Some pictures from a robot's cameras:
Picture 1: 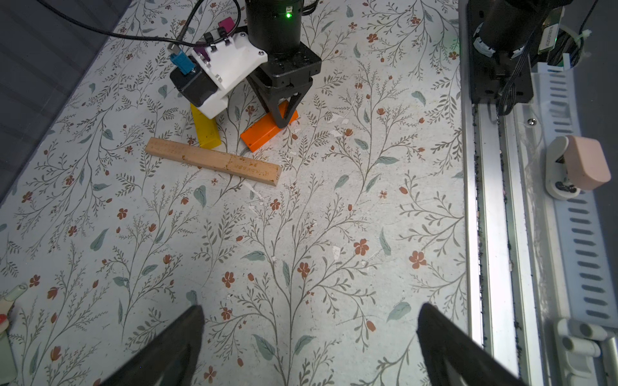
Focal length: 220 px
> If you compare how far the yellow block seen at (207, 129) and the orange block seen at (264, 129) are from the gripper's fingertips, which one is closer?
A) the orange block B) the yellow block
A
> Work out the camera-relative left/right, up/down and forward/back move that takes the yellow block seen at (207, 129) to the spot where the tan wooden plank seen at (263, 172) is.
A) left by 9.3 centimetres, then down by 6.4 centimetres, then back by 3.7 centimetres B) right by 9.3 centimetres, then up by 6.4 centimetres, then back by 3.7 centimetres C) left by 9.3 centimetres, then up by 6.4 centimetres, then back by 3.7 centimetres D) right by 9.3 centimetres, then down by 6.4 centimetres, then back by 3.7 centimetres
D
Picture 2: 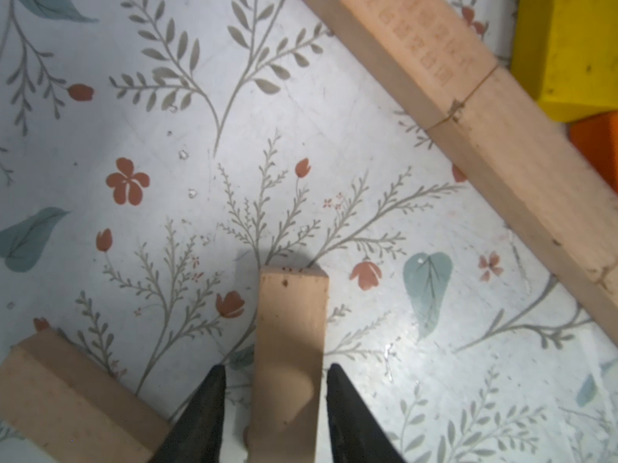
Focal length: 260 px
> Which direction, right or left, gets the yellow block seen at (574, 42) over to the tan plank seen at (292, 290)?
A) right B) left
B
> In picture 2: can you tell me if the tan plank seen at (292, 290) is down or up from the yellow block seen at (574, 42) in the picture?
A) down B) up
A
